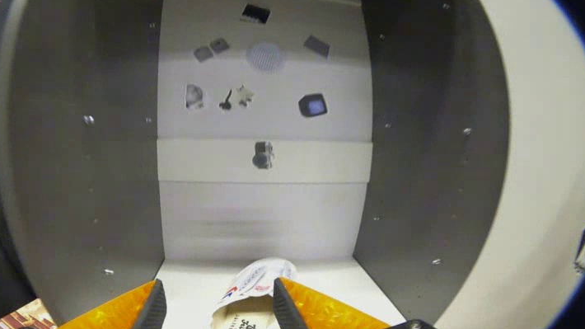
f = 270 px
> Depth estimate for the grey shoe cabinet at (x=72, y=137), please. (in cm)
15.4
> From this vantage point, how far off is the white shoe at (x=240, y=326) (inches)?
8.4
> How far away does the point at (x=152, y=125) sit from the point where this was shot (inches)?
13.6
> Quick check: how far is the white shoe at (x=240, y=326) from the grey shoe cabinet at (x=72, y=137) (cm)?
24.7
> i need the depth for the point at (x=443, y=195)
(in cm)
26.4
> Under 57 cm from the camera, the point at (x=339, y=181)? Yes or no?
yes
